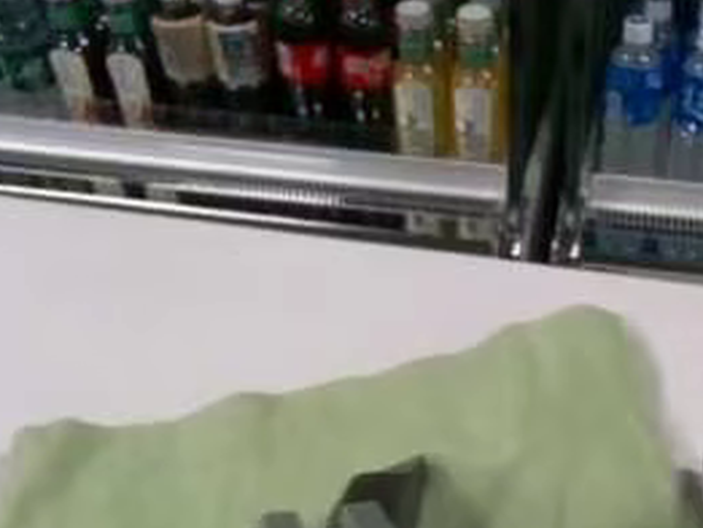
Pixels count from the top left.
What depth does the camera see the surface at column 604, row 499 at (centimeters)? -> Close to 21.6cm.
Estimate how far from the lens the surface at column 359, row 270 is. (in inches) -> Approximately 12.0in.
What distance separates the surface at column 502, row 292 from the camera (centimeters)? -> Roughly 28.7cm from the viewpoint.
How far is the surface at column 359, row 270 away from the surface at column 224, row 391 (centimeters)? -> That's roughly 6.4cm.
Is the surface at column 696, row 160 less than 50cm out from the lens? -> no
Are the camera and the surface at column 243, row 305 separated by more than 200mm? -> yes
